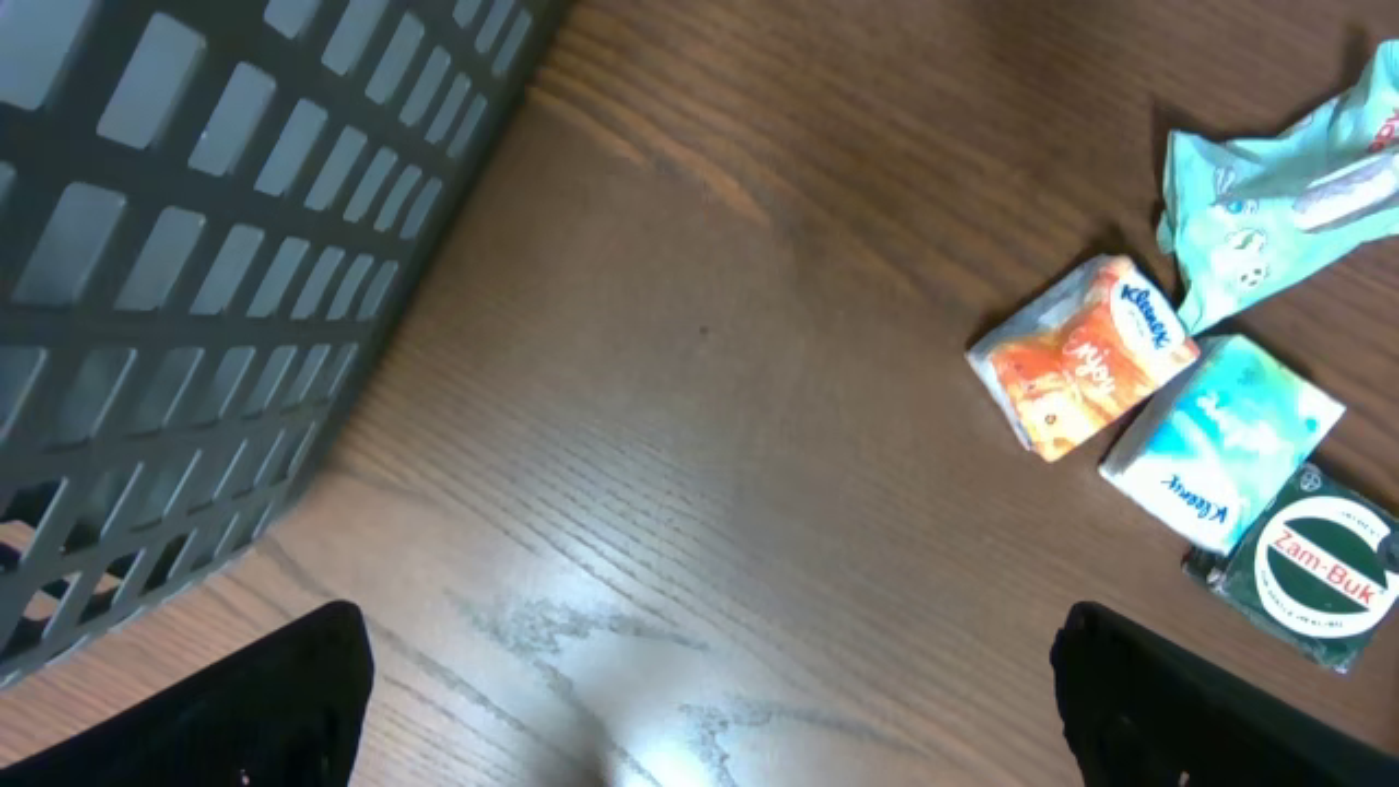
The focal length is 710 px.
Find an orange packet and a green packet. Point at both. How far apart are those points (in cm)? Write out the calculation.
Orange packet: pixel (1089, 348), depth ≈ 27.2 cm
Green packet: pixel (1308, 578), depth ≈ 27.7 cm
Difference across the image ≈ 12.7 cm
Depth difference = 27.7 - 27.2 = 0.5 cm
Straight-line distance = √(difference across the image² + depth difference²) = √(12.7² + 0.5²) = 12.7 cm
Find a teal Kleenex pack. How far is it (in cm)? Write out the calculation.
Pixel: (1203, 460)
Edges: (1156, 517), (1281, 365)
Size in the image = √((1281 - 1156)² + (517 - 365)²) = 197 px
Actual size ≈ 7.5 cm
Distance from the camera = focal length · actual size / size in the image = 710 · 7.5 / 197 = 27.0 cm
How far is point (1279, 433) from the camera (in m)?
0.27
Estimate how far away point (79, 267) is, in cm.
14.0
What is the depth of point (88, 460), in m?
0.17
